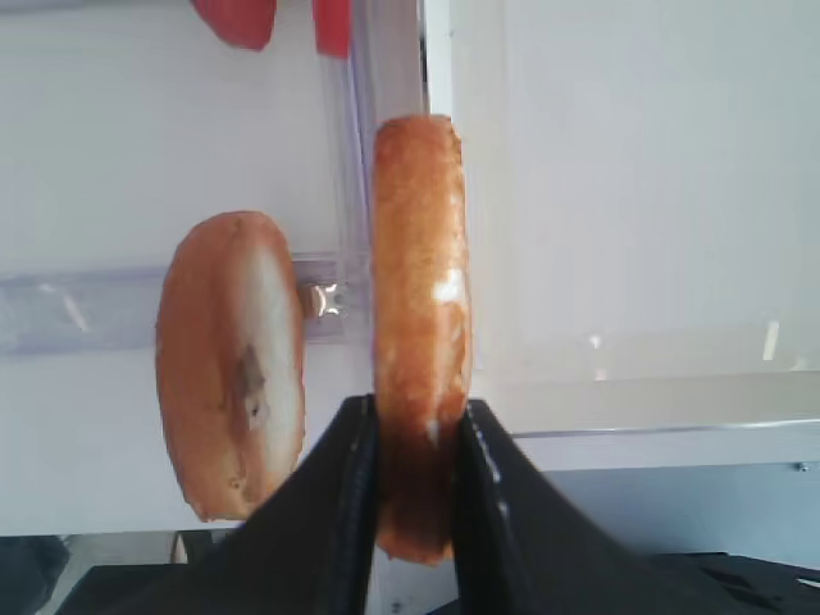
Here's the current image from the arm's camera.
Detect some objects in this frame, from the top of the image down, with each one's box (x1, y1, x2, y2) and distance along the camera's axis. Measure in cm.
1. red plastic object: [314, 0, 352, 59]; 15.5 cm
2. clear plastic tray: [0, 3, 369, 356]; 23.1 cm

